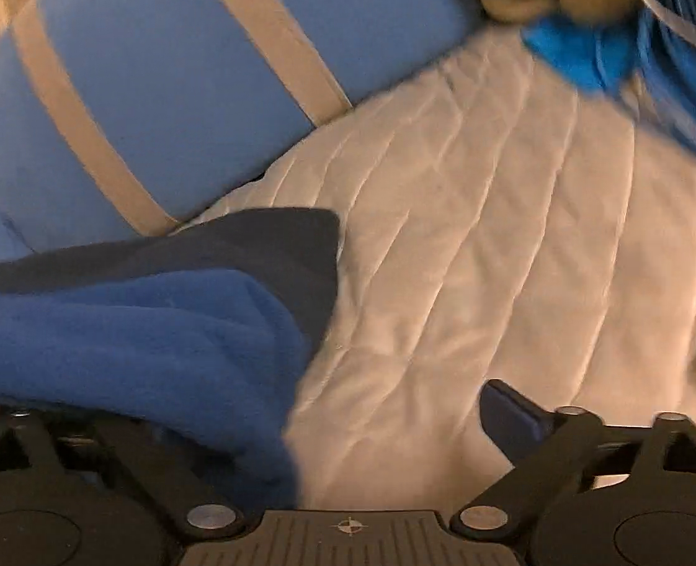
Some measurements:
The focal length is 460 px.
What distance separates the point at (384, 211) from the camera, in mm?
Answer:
Around 302 mm
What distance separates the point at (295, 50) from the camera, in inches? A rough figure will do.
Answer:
Around 15 in
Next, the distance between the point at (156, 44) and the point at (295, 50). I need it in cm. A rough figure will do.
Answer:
Around 13 cm
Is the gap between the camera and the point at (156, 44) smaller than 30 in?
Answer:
Yes
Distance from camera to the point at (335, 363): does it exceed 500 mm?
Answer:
No
